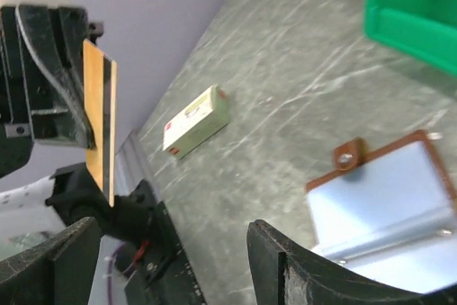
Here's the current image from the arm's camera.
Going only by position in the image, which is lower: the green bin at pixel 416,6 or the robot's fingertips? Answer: the robot's fingertips
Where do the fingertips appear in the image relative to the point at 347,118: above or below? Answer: below
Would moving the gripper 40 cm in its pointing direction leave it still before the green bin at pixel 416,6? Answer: no
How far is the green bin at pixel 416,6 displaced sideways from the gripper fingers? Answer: 0.197 m right
